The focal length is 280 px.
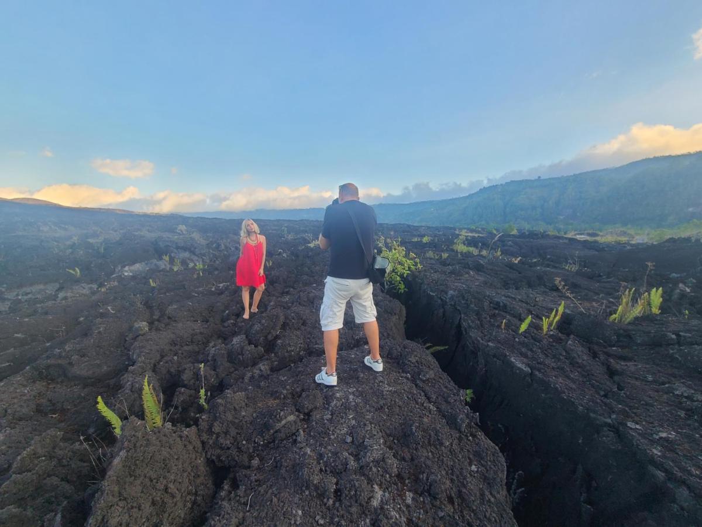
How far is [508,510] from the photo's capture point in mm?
2145

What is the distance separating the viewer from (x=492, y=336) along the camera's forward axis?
4086mm

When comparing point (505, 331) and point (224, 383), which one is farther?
point (505, 331)

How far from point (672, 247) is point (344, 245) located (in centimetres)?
1432

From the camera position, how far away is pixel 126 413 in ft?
9.59

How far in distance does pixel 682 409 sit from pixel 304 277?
671 cm

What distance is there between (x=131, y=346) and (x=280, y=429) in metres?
3.11

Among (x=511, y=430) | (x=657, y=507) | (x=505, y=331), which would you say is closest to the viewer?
(x=657, y=507)

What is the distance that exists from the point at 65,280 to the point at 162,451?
10.9 meters

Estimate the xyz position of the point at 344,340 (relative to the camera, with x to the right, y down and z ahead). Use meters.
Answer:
(-0.10, 1.16, 4.16)

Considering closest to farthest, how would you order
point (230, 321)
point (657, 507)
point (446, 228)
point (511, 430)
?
point (657, 507) → point (511, 430) → point (230, 321) → point (446, 228)

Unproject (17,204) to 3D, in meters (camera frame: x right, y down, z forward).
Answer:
(-36.10, -6.36, 29.80)

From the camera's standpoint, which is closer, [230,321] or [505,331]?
[505,331]

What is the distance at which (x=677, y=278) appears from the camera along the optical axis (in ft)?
22.7

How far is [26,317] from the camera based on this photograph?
18.8 ft

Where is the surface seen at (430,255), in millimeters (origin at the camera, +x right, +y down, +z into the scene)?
(3146, -311, 10852)

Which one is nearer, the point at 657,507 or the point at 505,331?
the point at 657,507

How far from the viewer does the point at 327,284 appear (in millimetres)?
3020

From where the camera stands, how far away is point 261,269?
5.38 metres

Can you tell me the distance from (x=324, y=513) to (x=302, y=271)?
6.70 meters

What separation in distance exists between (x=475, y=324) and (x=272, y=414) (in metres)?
3.36

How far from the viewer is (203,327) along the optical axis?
4.83m

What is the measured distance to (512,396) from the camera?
133 inches
